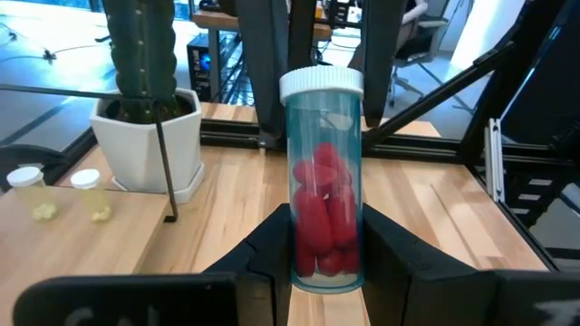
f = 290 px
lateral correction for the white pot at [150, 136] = left
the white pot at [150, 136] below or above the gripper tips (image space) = above
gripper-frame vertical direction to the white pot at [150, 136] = down
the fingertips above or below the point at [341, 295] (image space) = above
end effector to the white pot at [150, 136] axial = 24.1 centimeters
